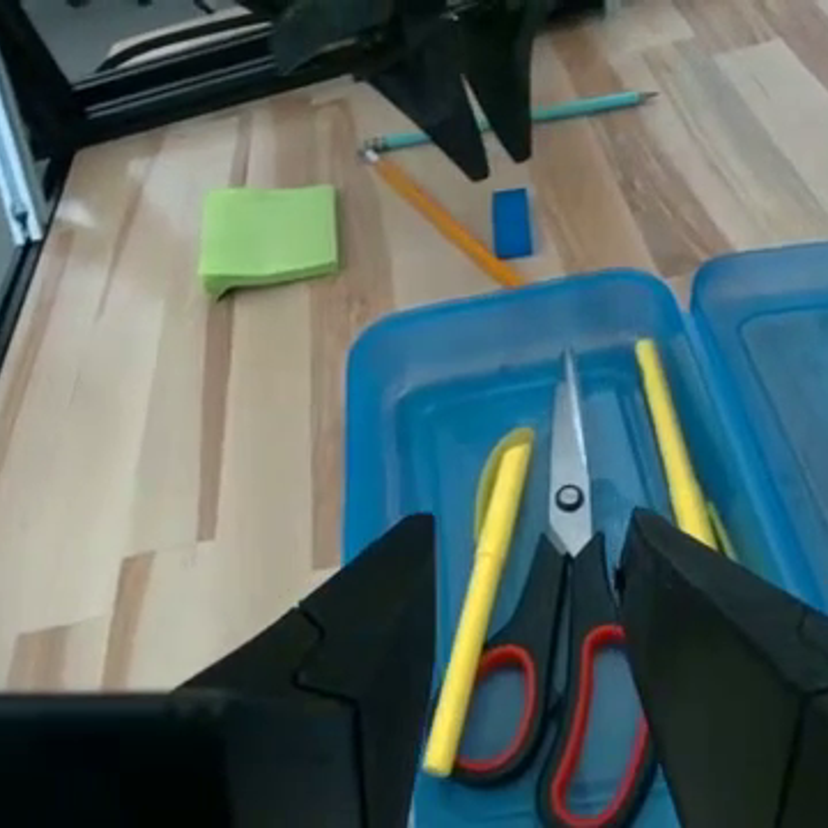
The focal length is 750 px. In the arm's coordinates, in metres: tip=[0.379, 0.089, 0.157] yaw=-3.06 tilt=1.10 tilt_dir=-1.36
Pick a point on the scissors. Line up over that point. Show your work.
Scissors: at (566, 576)
Going straight down, the gripper lands at: (623, 810)
Offset right in the image: about -0.010 m
Offset up in the image: about 0.081 m
Image right, in the arm's axes = (cos(yaw), sin(yaw)) = (cos(-3.06), sin(-3.06)) = (-0.997, -0.082)
Image up, in the arm's axes = (-sin(yaw), cos(yaw)) = (0.082, -0.997)
Move = offset right * image right + offset up * image up = -0.010 * (-0.997, -0.082) + 0.081 * (0.082, -0.997) = (0.017, -0.080) m
Goal = tip + move = (0.379, 0.089) + (0.017, -0.080) = (0.396, 0.009) m
Length of the move = sqrt(0.017^2 + (-0.080)^2) = 0.082 m
Already lined up (within 0.02 m)? 0.082 >= 0.02, so no
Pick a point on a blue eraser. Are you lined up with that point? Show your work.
Blue eraser: at (509, 198)
Going straight down, the gripper lands at: (623, 810)
Offset right in the image: about -0.019 m
Offset up in the image: about 0.319 m
Image right, in the arm's axes = (cos(yaw), sin(yaw)) = (cos(-3.06), sin(-3.06)) = (-0.997, -0.082)
Image up, in the arm's axes = (-sin(yaw), cos(yaw)) = (0.082, -0.997)
Move = offset right * image right + offset up * image up = -0.019 * (-0.997, -0.082) + 0.319 * (0.082, -0.997) = (0.045, -0.316) m
Goal = tip + move = (0.379, 0.089) + (0.045, -0.316) = (0.424, -0.227) m
Length of the move = sqrt(0.045^2 + (-0.316)^2) = 0.319 m
Lined up (within 0.02 m)? 0.319 >= 0.02, so no
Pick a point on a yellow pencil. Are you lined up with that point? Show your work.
Yellow pencil: at (392, 173)
Going straight down, the gripper lands at: (623, 810)
Offset right in the image: about -0.091 m
Offset up in the image: about 0.367 m
Image right, in the arm's axes = (cos(yaw), sin(yaw)) = (cos(-3.06), sin(-3.06)) = (-0.997, -0.082)
Image up, in the arm's axes = (-sin(yaw), cos(yaw)) = (0.082, -0.997)
Move = offset right * image right + offset up * image up = -0.091 * (-0.997, -0.082) + 0.367 * (0.082, -0.997) = (0.121, -0.358) m
Goal = tip + move = (0.379, 0.089) + (0.121, -0.358) = (0.500, -0.269) m
Length of the move = sqrt(0.121^2 + (-0.358)^2) = 0.378 m
Lined up (within 0.02 m)? 0.378 >= 0.02, so no
